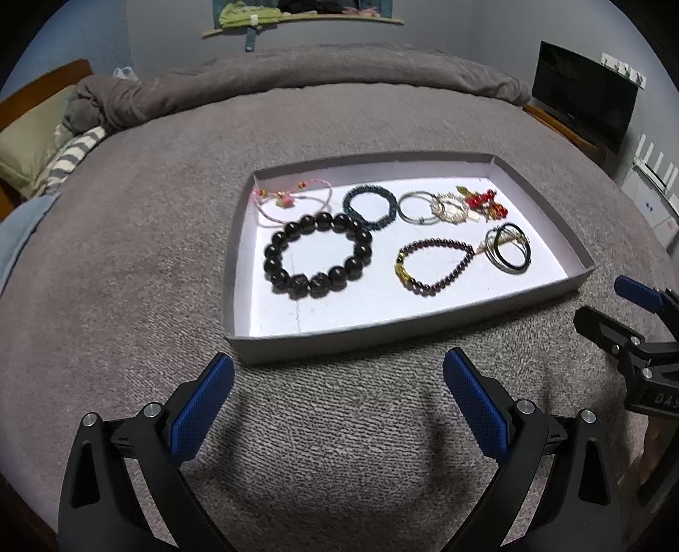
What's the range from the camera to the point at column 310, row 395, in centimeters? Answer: Maybe 13.6 cm.
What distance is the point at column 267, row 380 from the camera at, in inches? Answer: 5.6 in or so.
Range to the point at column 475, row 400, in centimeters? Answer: Depth: 7.7 cm.
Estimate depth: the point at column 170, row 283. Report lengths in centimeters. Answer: Roughly 19.5 cm from the viewpoint.
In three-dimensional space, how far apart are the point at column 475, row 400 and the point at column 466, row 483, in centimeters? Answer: The distance is about 8.1 cm.
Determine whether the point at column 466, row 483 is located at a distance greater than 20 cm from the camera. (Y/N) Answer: N
